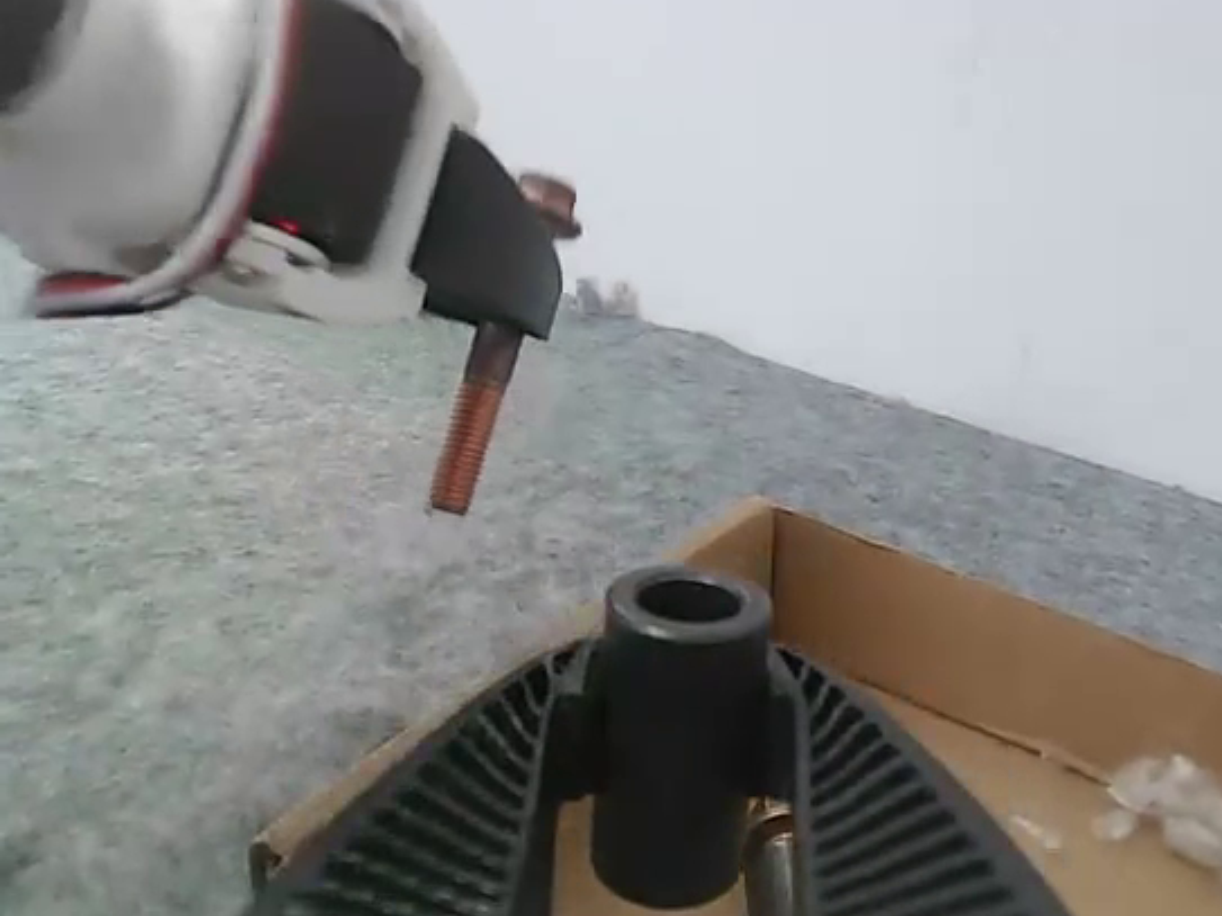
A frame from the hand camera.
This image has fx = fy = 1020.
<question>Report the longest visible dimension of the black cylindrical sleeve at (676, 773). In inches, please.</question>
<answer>Around 1.6 inches.</answer>
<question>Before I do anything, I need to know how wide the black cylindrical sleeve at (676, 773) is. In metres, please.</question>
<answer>Around 0.019 metres.</answer>
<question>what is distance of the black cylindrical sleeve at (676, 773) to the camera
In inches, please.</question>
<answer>Around 4.4 inches.</answer>
